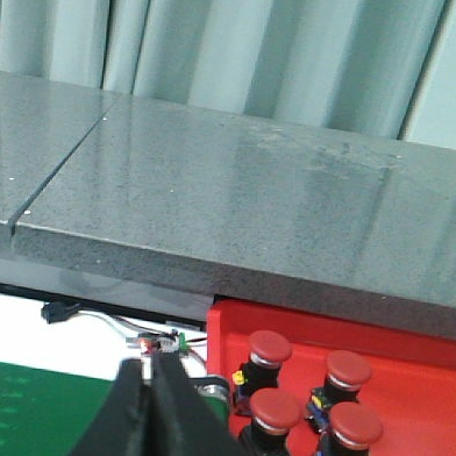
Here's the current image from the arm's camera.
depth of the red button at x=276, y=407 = 16.8 inches
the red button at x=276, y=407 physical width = 1.5 inches
